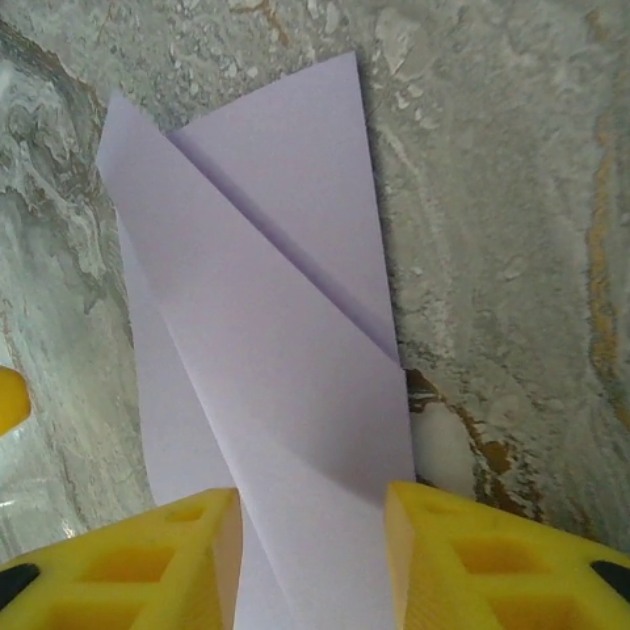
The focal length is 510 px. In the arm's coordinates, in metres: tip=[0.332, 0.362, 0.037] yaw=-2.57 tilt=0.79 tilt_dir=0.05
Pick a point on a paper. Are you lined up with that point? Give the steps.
Paper: at (273, 390)
Spot straight below the gripper: (361, 484)
Error right in the image ≈ -0.023 m
Error up in the image ≈ 0.017 m
Image right, in the arm's axes = (cos(yaw), sin(yaw)) = (cos(-2.57), sin(-2.57)) = (-0.841, -0.541)
Image up, in the arm's axes = (-sin(yaw), cos(yaw)) = (0.541, -0.841)
Move = error right × image right + error up × image up = -0.023 × (-0.841, -0.541) + 0.017 × (0.541, -0.841) = (0.029, -0.002) m
Target = tip + move = (0.332, 0.362) + (0.029, -0.002) = (0.361, 0.360) m
Distance to move = √(0.029² + (-0.002)²) = 0.029 m
Lined up (within 0.02 m)? 0.029 ≥ 0.02, so no
